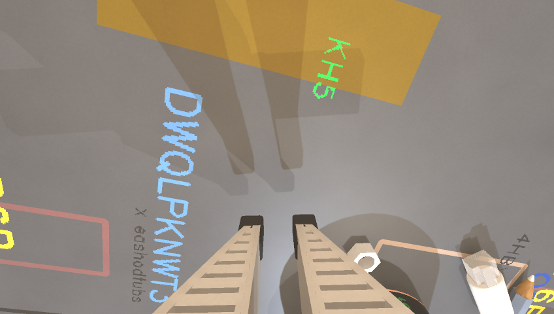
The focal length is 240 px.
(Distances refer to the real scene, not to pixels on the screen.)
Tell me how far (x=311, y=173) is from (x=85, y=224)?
10.4cm

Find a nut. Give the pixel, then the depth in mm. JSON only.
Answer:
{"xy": [362, 252], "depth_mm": 115}

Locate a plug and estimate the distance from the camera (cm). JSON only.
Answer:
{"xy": [487, 284], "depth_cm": 12.1}

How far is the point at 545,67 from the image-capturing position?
0.092m

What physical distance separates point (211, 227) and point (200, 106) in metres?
0.057

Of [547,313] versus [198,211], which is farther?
[547,313]

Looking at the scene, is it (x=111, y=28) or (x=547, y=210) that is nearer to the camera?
(x=111, y=28)

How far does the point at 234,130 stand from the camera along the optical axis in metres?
0.095

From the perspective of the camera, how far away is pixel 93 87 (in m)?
0.086

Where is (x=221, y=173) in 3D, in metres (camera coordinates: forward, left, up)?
(0.102, 0.024, -0.007)

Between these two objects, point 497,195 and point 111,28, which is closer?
point 111,28

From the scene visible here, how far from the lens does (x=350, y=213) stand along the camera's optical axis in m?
0.114

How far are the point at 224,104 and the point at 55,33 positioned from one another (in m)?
0.058

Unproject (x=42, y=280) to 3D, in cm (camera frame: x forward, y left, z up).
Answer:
(11.9, 11.7, -6.2)

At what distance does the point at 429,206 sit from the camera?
115 millimetres

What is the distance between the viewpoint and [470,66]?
0.296 feet

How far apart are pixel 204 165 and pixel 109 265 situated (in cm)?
7.4

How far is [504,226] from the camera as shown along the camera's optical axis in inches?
4.82

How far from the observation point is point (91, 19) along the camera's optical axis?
78 mm
